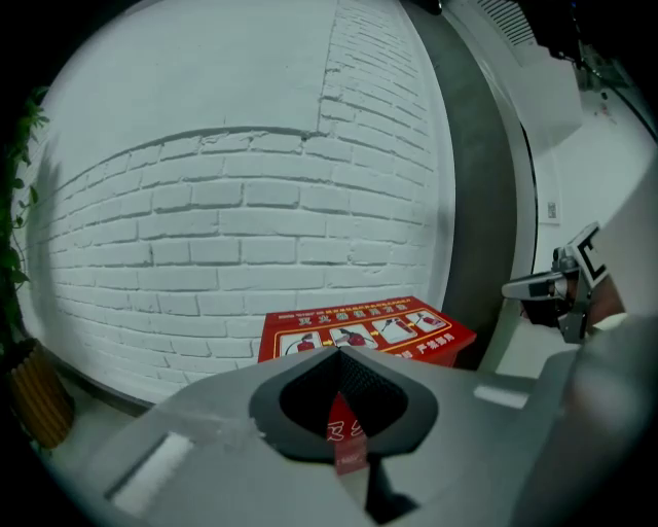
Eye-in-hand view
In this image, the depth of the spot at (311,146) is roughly 300mm.
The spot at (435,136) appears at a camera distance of 374mm.
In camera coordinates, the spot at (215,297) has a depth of 306mm.
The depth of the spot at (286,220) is 321mm.
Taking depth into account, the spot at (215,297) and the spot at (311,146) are 410mm apart.
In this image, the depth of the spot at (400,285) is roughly 442mm.
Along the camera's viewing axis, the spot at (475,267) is 352mm out.
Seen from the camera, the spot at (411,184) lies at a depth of 388mm.
